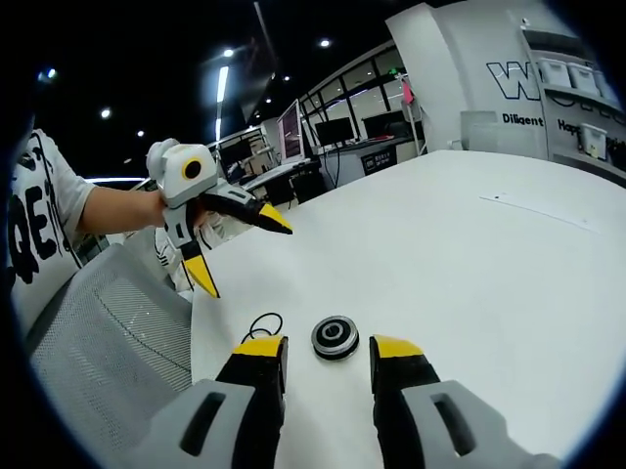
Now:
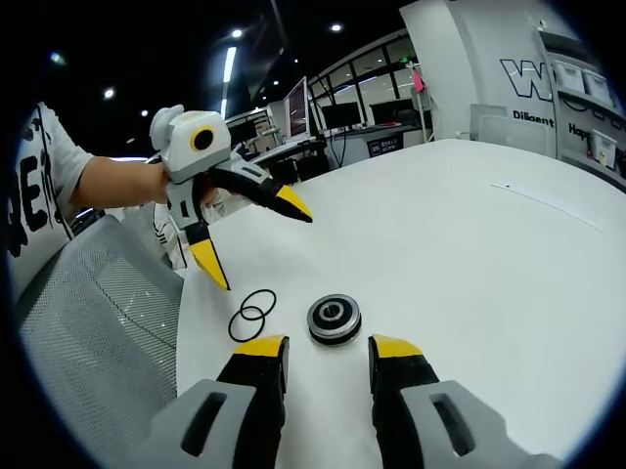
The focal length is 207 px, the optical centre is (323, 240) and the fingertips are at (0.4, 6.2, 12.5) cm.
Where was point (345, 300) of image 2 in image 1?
[344, 321]
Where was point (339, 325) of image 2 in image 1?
[340, 343]
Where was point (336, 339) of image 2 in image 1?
[337, 355]
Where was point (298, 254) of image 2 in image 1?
[299, 276]
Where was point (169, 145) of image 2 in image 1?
[164, 175]
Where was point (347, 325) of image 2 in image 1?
[347, 343]
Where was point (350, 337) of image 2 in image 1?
[350, 352]
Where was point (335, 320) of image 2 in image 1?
[335, 339]
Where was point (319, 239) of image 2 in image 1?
[317, 261]
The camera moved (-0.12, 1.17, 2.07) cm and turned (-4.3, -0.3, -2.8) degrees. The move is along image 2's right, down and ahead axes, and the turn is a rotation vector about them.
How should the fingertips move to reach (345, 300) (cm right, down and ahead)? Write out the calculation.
In image 1: (344, 321)
Lens distortion: small
Corrected for the turn = (344, 321) rotated by (4.3, 0.3, 2.8) degrees = (341, 305)
Shift in y = 305 - 300 = 5 px, too small to triangulate
Depth by eye: about 15.9 cm
Right of the camera: about 1.8 cm
Down from the camera: about 4.8 cm
From the fingertips = (right, down, depth) - fingertips = (1.8, 4.8, 15.9) - (0.4, 6.2, 12.5) = (1.4, -1.4, 3.4) cm
Between the fingers? no
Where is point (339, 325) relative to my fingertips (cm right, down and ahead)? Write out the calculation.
In image 1: (340, 343)
Lens distortion: small
Corrected for the turn = (340, 343) rotated by (4.3, 0.3, 2.8) degrees = (336, 325)
Shift in x = 336 - 339 = -3 px, too small to triangulate
Depth by eye: about 14.2 cm
Right of the camera: about 1.2 cm
Down from the camera: about 6.3 cm
From the fingertips = (right, down, depth) - fingertips = (1.2, 6.3, 14.2) - (0.4, 6.2, 12.5) = (0.8, 0.1, 1.7) cm
Between the fingers? no
